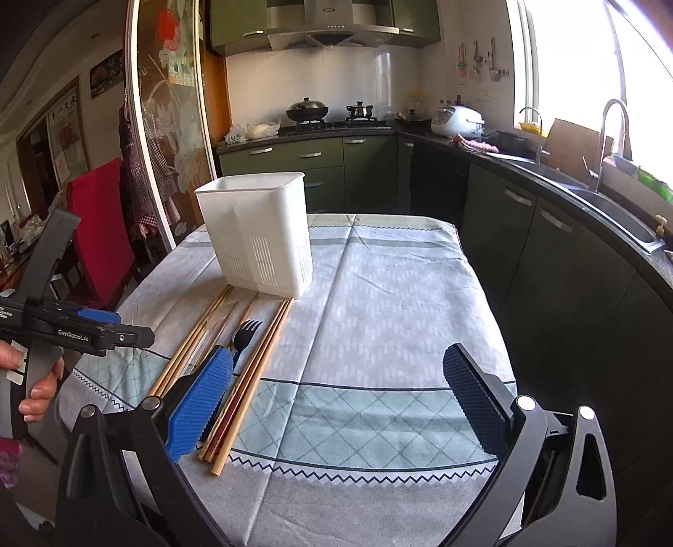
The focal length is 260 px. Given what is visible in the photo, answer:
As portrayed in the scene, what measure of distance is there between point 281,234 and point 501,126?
1700 millimetres

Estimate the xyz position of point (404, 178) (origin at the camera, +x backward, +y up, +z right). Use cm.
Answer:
(-168.3, 69.7, 49.2)

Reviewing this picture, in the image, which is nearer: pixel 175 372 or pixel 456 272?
pixel 175 372

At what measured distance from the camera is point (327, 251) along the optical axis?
449mm

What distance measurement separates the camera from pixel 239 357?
10.91 inches

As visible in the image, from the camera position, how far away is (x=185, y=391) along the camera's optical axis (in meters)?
0.07

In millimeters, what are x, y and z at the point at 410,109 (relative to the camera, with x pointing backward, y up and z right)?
(-1860, 1484, 673)

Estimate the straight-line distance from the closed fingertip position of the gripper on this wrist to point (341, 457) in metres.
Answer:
0.13

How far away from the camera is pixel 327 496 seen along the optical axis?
154mm

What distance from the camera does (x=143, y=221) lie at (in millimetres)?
1131

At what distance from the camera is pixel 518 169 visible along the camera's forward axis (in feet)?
2.22

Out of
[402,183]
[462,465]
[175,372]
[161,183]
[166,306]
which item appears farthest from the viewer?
[402,183]

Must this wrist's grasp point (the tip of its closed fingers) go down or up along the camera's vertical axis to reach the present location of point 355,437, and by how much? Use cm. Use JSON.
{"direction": "down", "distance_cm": 10.5}

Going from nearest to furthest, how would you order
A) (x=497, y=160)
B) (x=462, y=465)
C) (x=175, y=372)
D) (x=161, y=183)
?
(x=462, y=465), (x=175, y=372), (x=497, y=160), (x=161, y=183)

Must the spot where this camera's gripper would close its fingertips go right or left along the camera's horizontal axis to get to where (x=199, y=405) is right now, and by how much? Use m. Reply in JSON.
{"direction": "left", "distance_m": 0.051}

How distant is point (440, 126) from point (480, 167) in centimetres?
64.7

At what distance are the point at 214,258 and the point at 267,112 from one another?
1977 mm

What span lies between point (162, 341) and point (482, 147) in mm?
1294

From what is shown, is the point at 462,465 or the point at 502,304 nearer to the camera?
the point at 462,465

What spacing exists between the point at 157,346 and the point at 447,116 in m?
1.68

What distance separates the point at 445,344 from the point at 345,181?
171.5 centimetres

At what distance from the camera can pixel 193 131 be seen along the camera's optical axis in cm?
118.5

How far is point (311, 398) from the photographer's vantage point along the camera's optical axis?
0.23 meters

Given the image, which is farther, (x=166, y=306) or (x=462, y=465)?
(x=166, y=306)

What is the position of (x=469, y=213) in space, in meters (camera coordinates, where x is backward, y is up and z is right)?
(-1.010, 0.282, 0.597)

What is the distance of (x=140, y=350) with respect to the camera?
10.99 inches

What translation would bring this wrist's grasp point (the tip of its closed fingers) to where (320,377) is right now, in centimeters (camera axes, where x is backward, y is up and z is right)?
(-12.4, -6.5, -1.5)
